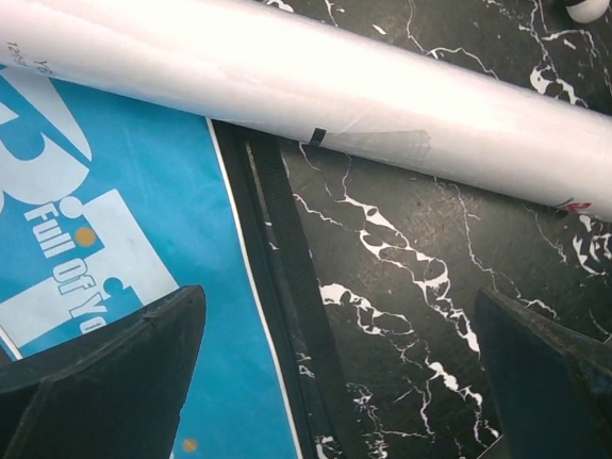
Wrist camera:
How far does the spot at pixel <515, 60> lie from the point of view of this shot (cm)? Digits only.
31.6
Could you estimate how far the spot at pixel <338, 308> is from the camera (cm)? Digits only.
31.9
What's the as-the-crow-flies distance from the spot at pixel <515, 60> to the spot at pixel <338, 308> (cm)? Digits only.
21.4
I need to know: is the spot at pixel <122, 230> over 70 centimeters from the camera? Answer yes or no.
no
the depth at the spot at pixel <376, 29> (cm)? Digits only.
30.8
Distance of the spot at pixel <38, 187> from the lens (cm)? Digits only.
28.6
